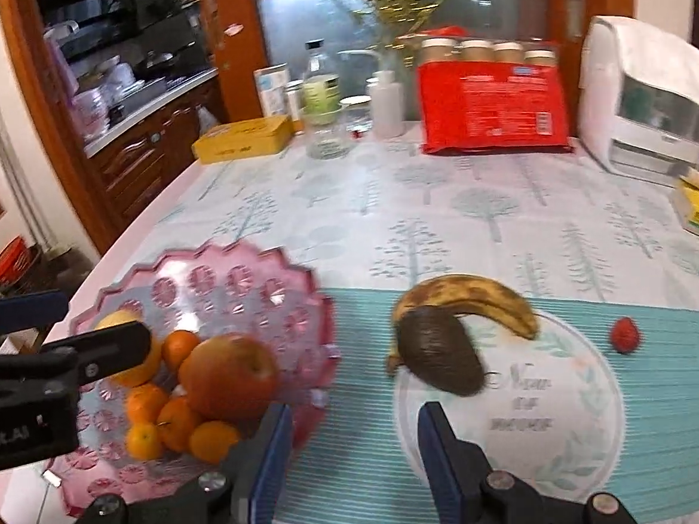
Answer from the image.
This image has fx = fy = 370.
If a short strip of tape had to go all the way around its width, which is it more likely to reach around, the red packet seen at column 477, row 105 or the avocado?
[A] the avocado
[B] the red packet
A
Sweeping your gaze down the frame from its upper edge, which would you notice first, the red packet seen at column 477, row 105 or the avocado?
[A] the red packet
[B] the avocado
A
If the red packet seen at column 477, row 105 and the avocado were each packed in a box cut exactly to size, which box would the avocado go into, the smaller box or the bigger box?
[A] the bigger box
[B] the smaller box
B
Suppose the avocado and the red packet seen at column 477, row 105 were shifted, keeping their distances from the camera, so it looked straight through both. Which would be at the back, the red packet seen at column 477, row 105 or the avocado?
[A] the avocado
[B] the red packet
B
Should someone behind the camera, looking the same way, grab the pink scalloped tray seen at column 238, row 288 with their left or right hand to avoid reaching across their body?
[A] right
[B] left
B
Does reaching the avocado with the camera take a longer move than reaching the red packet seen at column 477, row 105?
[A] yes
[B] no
B
